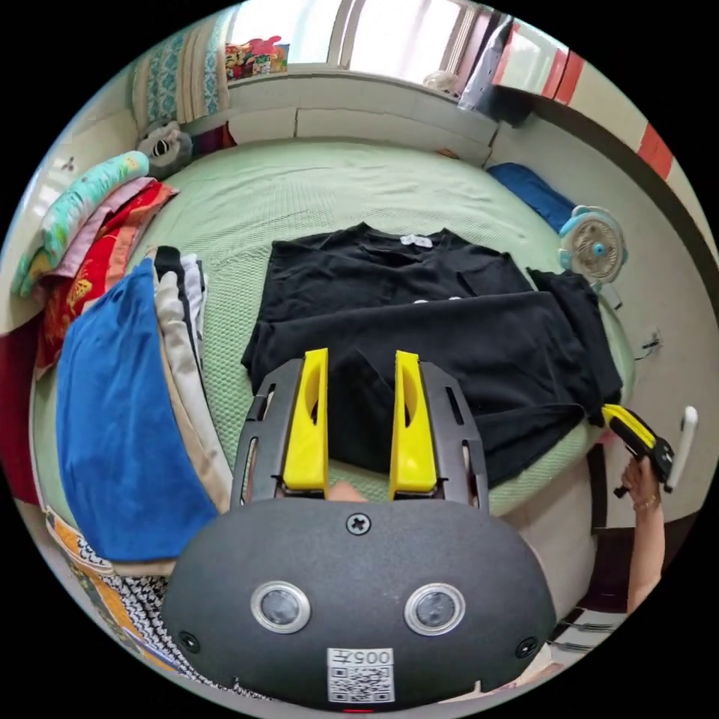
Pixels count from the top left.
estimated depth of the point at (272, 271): 30.3 cm
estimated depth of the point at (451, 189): 61.3 cm
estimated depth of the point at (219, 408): 23.4 cm
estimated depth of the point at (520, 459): 26.1 cm
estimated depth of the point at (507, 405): 29.4 cm
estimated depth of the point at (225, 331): 26.7 cm
